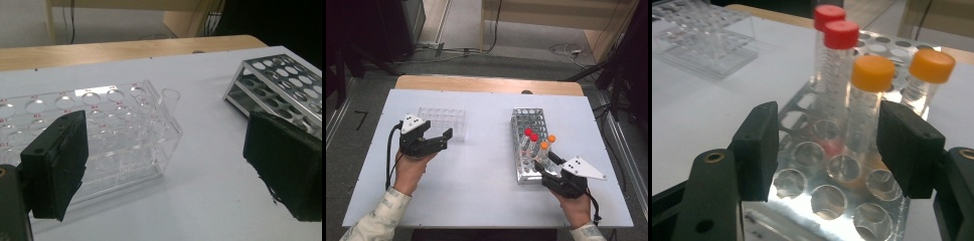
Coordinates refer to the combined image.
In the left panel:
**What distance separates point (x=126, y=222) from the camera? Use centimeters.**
~20.0 cm

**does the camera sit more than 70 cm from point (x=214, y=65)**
nope

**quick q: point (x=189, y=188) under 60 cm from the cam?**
yep

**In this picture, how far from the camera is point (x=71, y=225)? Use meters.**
~0.186 m

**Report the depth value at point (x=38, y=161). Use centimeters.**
~6.0 cm

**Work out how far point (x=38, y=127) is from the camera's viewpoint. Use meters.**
~0.165 m

